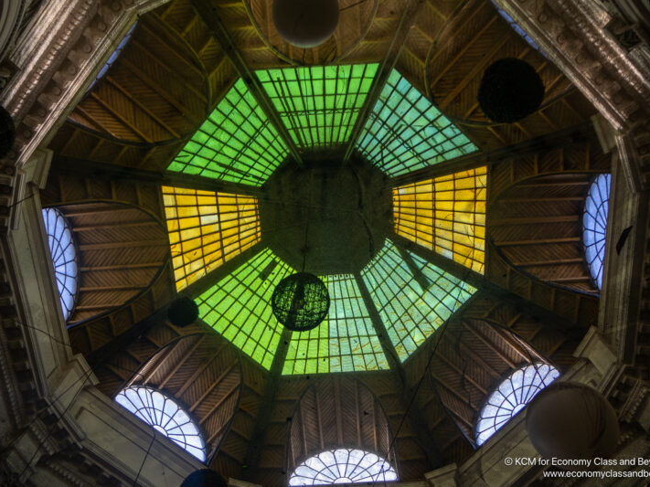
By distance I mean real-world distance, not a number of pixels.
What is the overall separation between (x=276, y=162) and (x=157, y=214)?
5635 millimetres

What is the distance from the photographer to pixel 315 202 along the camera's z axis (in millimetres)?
21552

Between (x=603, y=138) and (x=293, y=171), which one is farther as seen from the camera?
(x=293, y=171)

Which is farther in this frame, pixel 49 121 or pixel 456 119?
pixel 456 119

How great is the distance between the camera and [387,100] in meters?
17.4

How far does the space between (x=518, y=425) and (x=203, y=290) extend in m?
11.8

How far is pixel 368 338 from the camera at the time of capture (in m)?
21.1

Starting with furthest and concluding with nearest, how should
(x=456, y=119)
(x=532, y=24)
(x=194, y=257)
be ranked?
(x=194, y=257)
(x=456, y=119)
(x=532, y=24)

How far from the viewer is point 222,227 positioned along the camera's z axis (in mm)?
20136

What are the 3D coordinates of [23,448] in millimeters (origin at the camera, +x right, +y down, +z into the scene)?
(-7481, 5079, 12560)

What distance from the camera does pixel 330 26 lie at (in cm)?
831

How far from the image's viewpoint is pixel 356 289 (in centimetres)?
2180

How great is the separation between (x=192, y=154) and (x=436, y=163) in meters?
8.87

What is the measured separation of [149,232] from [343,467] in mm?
11485

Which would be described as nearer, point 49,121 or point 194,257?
point 49,121

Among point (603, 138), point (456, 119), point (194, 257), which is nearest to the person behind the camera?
point (603, 138)

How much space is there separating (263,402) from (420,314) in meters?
7.10

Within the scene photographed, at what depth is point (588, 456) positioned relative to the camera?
7383mm

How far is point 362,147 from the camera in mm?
20579

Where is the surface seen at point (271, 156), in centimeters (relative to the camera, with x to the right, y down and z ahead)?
(-215, -353, 2046)

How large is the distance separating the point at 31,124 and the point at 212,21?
18.9ft

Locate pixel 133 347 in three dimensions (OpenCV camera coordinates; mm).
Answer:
(-6697, 3636, 17631)

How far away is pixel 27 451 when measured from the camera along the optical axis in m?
12.7
